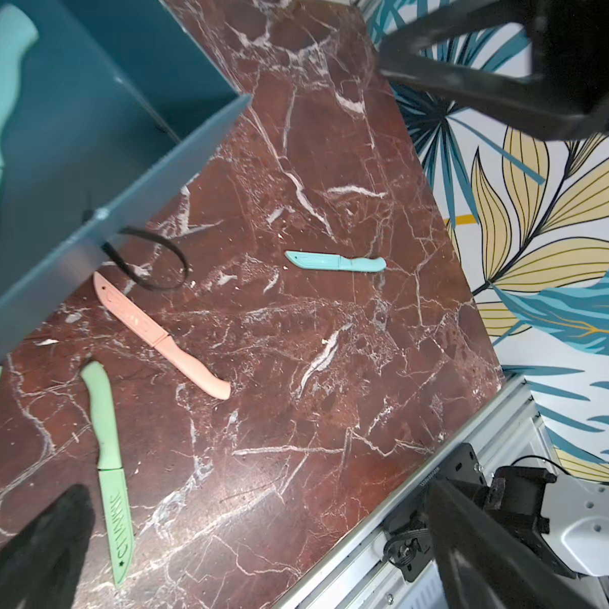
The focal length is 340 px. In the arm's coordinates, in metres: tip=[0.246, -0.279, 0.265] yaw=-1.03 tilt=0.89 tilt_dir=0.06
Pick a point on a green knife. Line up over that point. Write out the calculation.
Green knife: pixel (94, 375)
Spot straight below the gripper: (119, 438)
Gap right in the picture: about -0.027 m
Gap up in the picture: about 0.050 m
Picture right, in the arm's axes = (cos(yaw), sin(yaw)) = (cos(-1.03), sin(-1.03)) = (0.515, -0.857)
Picture up, in the arm's axes = (-sin(yaw), cos(yaw)) = (0.857, 0.515)
Move = gap right * picture right + gap up * picture up = -0.027 * (0.515, -0.857) + 0.050 * (0.857, 0.515) = (0.029, 0.049) m
New position = tip + move = (0.246, -0.279) + (0.029, 0.049) = (0.275, -0.230) m
Length of the move = sqrt(0.029^2 + 0.049^2) = 0.057 m
Lined up before the move (within 0.02 m)? 0.057 >= 0.02, so no
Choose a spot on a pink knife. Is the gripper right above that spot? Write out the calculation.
Pink knife: pixel (114, 301)
Spot straight below the gripper: (119, 438)
Gap right in the picture: about -0.017 m
Gap up in the picture: about 0.115 m
Picture right, in the arm's axes = (cos(yaw), sin(yaw)) = (cos(-1.03), sin(-1.03)) = (0.515, -0.857)
Picture up, in the arm's axes = (-sin(yaw), cos(yaw)) = (0.857, 0.515)
Move = gap right * picture right + gap up * picture up = -0.017 * (0.515, -0.857) + 0.115 * (0.857, 0.515) = (0.090, 0.074) m
New position = tip + move = (0.246, -0.279) + (0.090, 0.074) = (0.336, -0.205) m
Length of the move = sqrt(0.090^2 + 0.074^2) = 0.117 m
Lined up (within 0.02 m)? 0.117 >= 0.02, so no
